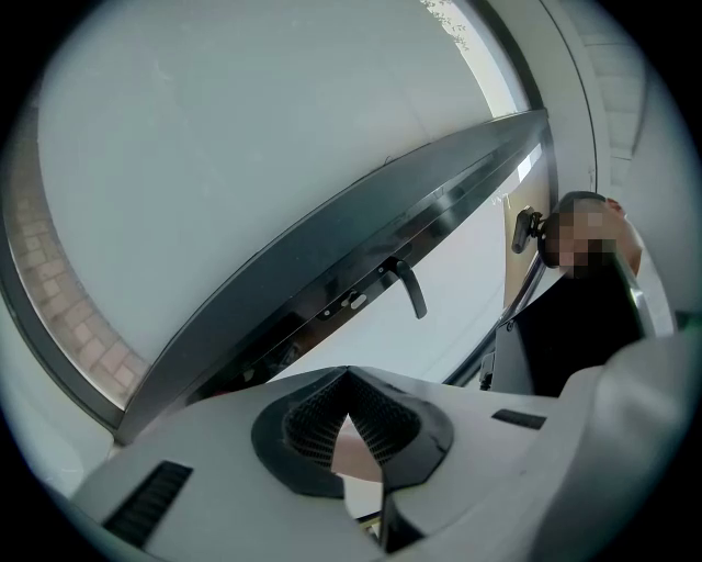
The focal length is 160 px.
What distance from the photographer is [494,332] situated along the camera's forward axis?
600 millimetres

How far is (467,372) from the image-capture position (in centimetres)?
60.1

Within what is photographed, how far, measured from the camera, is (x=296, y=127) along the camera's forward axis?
200mm
